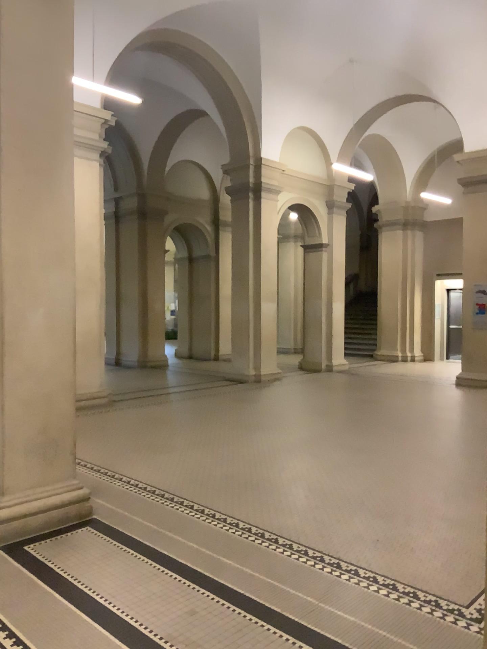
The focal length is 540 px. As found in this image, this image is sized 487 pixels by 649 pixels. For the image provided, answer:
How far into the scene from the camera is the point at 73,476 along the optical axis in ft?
13.7

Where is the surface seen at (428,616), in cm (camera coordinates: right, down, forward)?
(94, 151, 273)

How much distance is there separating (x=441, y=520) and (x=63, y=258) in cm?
336

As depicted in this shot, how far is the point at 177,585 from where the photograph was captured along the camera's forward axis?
119 inches

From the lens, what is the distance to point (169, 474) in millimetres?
4883

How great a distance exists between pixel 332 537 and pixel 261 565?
648 millimetres

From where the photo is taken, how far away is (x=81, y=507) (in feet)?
13.1

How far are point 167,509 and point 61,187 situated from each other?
2.54m

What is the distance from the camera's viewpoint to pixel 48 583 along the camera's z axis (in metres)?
3.08

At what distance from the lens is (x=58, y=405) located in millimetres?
3965

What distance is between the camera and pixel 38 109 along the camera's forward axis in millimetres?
3820

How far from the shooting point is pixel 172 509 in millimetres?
4164

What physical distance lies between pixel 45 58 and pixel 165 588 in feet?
11.8

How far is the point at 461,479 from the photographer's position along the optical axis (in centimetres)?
480

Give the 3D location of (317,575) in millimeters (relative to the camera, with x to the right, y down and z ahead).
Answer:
(433, 1498, 3145)

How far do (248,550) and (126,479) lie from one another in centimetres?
166

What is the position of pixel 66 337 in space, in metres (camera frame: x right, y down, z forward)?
(-1.30, 0.15, 3.98)
